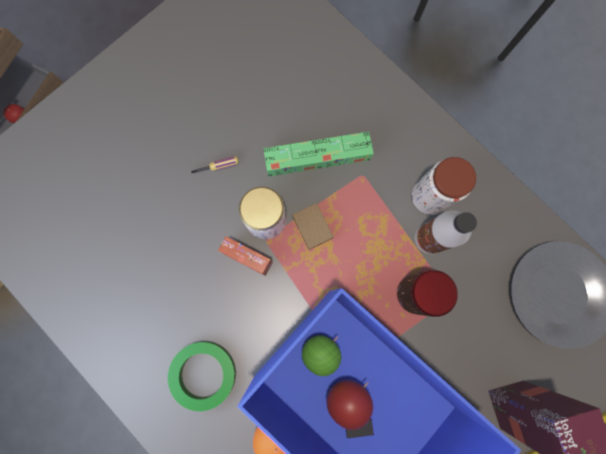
- How far are the plate located at <561, 294> and the box located at <312, 226> from each other?
[A] 0.064 m
[B] 0.242 m
[C] 0.124 m
[D] 0.472 m
- [D]
- How far are the jar located at <444, 185> and the spot at pixel <28, 96> from each other?
[A] 0.886 m
[B] 1.614 m
- [B]
- How far are the spot at pixel <441, 176> and the spot at pixel <422, 410> from each other?
[A] 0.087 m
[B] 0.188 m
[C] 0.407 m
- [C]
- How far are the spot at pixel <234, 294> and the spot at pixel <604, 230> from each other?
[A] 2.555 m
[B] 0.941 m
[C] 4.210 m
[D] 1.550 m
- [D]
